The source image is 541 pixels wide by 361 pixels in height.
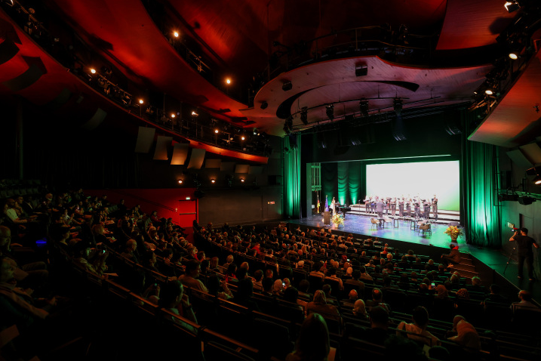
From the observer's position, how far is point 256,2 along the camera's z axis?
11096mm

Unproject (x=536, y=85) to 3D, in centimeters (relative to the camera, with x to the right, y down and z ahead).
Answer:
(520, -185, 496)

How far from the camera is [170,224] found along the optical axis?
35.3 feet

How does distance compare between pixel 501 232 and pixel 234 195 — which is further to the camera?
pixel 234 195

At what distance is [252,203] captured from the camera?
18.5 m

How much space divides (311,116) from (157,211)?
10953 millimetres

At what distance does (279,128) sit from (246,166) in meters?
3.59

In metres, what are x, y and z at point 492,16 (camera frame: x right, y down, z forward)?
(5.54, -4.08, 6.34)

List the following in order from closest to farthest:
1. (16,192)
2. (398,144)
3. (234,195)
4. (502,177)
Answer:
(16,192) → (502,177) → (398,144) → (234,195)

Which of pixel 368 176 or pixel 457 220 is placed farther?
pixel 368 176

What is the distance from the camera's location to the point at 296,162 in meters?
19.4

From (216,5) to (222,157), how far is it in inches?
321

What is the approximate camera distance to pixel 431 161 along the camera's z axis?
1588 centimetres

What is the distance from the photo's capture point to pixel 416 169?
1653 centimetres

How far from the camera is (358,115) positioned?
1526 cm

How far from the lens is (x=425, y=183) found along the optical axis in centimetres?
1606

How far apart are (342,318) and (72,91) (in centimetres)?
981

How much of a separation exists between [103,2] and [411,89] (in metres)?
11.6

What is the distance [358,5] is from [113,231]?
12014 millimetres

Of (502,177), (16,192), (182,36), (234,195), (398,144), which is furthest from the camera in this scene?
(234,195)

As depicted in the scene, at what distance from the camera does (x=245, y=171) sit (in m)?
17.5

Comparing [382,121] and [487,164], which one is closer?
[487,164]

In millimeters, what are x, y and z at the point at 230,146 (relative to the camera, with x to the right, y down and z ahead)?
(-2430, -2036, 15449)
